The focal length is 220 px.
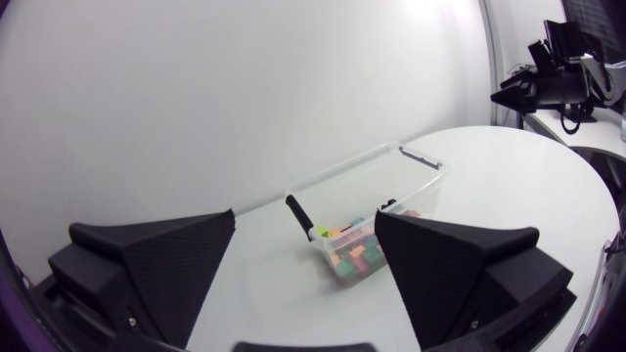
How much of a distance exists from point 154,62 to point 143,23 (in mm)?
133

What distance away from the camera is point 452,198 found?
1.615 ft

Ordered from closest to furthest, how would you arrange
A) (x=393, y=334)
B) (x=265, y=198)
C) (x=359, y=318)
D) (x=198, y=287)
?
1. (x=198, y=287)
2. (x=393, y=334)
3. (x=359, y=318)
4. (x=265, y=198)

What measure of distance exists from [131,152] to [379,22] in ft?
3.06

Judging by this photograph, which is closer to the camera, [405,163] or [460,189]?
[405,163]

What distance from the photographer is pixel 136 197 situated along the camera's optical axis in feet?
1.88

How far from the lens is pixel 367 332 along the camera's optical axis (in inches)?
10.94

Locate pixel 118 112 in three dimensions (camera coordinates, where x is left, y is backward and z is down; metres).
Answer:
(0.548, -0.477, -0.138)

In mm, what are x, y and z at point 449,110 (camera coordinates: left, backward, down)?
(-725, -914, -247)

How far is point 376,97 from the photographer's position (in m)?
0.75

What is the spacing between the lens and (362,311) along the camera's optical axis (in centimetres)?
32.0

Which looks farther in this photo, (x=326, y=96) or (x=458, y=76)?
(x=458, y=76)

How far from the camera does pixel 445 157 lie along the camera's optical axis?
0.67m

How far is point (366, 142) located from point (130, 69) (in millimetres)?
827

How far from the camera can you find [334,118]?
0.72 metres

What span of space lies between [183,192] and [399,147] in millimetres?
635

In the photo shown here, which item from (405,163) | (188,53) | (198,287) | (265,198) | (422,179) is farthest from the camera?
(265,198)

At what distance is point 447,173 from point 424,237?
343 millimetres

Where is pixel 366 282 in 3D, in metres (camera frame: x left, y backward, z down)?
(-0.123, -0.376, 0.241)

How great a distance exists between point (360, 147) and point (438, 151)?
1.005 feet

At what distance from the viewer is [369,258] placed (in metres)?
0.36

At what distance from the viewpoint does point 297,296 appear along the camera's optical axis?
38.6 cm

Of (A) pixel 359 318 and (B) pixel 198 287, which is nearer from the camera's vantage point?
(B) pixel 198 287
